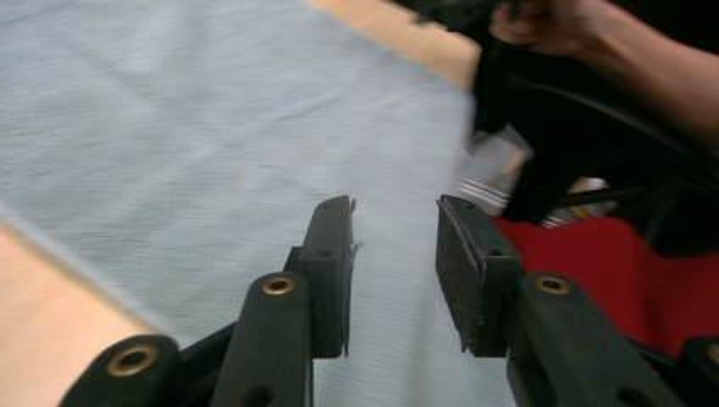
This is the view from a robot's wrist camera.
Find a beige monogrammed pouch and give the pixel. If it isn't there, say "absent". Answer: absent
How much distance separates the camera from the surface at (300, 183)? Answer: Roughly 8.8 inches.
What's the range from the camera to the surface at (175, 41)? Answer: Roughly 10.9 inches.
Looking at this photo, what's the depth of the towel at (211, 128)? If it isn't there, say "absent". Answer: Roughly 9.0 inches.
